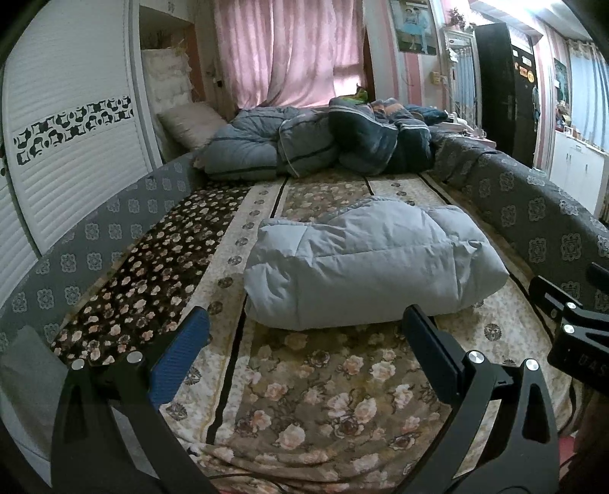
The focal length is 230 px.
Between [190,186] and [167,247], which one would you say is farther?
[190,186]

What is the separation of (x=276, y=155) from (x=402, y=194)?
71.4 cm

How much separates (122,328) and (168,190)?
0.88 metres

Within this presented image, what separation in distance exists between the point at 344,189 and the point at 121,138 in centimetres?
135.9

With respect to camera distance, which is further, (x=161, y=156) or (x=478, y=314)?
(x=161, y=156)

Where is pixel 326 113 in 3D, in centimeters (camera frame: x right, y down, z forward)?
(12.6, -74.0, 119.2)

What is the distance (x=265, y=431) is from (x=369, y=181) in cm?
109.9

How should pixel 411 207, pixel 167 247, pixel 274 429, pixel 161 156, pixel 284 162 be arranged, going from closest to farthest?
pixel 274 429
pixel 411 207
pixel 167 247
pixel 284 162
pixel 161 156

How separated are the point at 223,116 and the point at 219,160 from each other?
3.422 feet

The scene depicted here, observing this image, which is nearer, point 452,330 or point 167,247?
point 452,330

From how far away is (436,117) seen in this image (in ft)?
4.08

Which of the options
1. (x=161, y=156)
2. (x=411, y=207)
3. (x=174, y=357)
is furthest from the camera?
(x=161, y=156)

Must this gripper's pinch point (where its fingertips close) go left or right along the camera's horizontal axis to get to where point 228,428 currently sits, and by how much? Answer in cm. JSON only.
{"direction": "left", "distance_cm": 13.1}

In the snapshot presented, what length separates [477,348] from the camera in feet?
1.13

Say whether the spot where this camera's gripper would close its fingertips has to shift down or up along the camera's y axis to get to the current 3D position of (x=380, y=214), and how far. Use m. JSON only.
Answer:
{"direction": "up", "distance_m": 0.094}

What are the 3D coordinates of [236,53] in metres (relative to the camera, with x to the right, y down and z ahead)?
(-0.618, -1.748, 1.570)

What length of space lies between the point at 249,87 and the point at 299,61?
529 mm

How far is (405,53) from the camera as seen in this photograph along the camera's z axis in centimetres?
150.4

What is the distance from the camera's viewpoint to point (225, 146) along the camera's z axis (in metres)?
1.25

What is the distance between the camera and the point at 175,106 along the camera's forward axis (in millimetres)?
1558

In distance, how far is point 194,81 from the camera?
5.532 feet

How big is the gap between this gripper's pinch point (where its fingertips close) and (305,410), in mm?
311

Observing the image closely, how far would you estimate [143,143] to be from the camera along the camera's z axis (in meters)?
1.21

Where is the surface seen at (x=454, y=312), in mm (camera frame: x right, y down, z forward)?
(336, 157, 431)

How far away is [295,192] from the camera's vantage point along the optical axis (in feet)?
3.61

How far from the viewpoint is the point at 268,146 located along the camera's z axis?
1.27 m

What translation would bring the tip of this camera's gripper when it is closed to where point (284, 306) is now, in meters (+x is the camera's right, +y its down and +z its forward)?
(-0.037, 0.084, 0.300)
